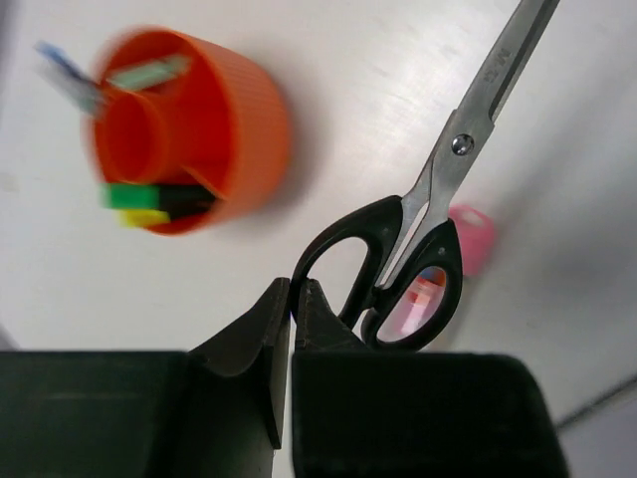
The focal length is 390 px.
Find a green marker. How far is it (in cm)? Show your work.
Position in the image: (122, 196)
Opposite edges: (105, 196), (214, 198)
Size in the image = √((214 − 105)² + (198 − 196)²) = 109 px
Actual size ≈ 7.8 cm
Distance from the camera = focal length × actual size ÷ size in the image = 390 × 7.8 ÷ 109 = 27.9 cm
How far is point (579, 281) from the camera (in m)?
0.275
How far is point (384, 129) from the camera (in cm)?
31.3
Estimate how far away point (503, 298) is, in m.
0.301
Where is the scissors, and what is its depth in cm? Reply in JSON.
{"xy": [421, 256], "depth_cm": 14.0}
